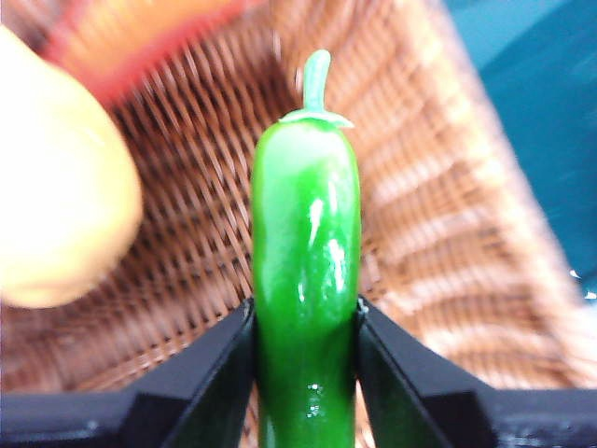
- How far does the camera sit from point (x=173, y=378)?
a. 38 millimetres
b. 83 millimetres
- b. 83 millimetres
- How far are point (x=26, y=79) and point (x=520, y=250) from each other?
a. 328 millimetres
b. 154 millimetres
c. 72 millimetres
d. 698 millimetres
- b. 154 millimetres
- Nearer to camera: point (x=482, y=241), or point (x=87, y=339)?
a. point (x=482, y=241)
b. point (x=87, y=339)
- a. point (x=482, y=241)
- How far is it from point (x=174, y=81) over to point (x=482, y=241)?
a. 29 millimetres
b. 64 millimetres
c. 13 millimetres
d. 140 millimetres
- d. 140 millimetres
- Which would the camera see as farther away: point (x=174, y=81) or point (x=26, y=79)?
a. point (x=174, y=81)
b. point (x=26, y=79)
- a. point (x=174, y=81)
